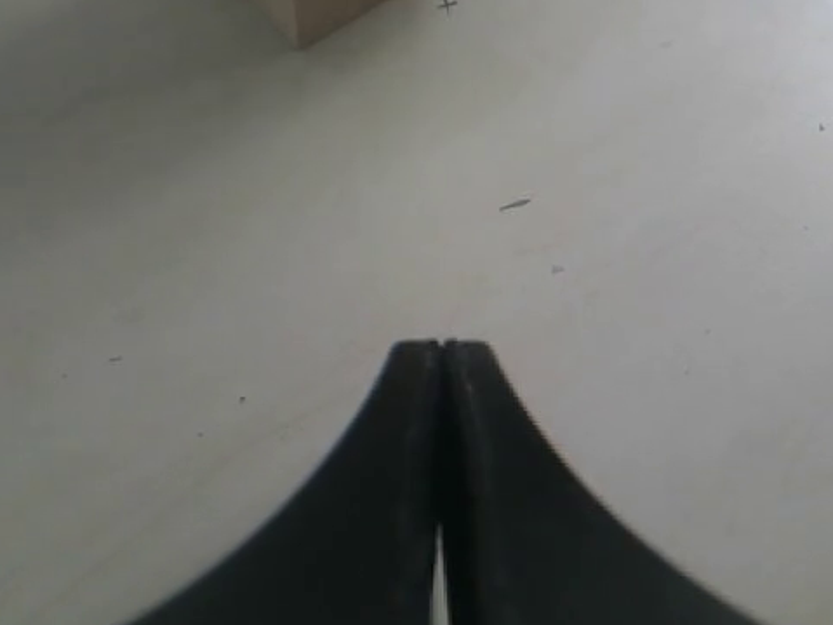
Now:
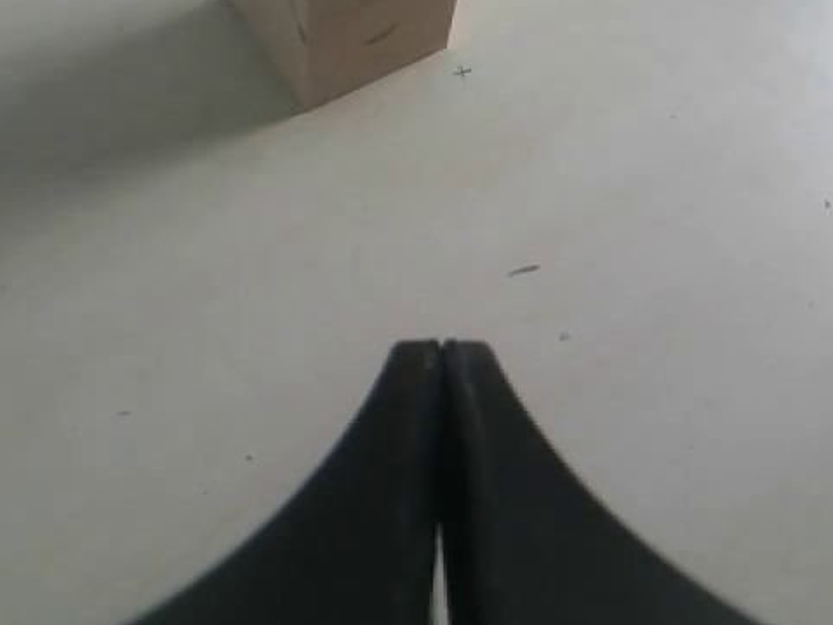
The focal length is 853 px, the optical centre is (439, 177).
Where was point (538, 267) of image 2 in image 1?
[528, 200]
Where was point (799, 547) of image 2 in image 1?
[794, 467]
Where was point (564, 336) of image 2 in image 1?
[558, 269]
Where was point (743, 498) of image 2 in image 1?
[738, 422]
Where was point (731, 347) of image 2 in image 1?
[725, 274]
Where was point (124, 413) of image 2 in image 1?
[118, 356]
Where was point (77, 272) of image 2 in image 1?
[63, 218]
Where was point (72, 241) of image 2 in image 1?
[56, 186]
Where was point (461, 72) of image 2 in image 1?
[446, 4]
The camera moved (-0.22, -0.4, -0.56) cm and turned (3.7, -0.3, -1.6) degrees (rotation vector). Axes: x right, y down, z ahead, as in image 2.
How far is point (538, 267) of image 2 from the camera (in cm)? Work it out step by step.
In image 1: (528, 200)
Lens distortion: small
Corrected for the turn = (528, 200) rotated by (-3.7, 0.3, 1.6) degrees = (531, 258)
Disparity in y = 258 - 267 = -9 px, too small to triangulate
Depth by eye ≈ 36.1 cm
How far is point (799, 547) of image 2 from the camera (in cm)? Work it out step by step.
In image 1: (794, 467)
Lens distortion: small
Corrected for the turn = (794, 467) rotated by (-3.7, 0.3, 1.6) degrees = (799, 541)
Disparity in y = 541 - 547 = -6 px, too small to triangulate
Depth by eye ≈ 31.3 cm
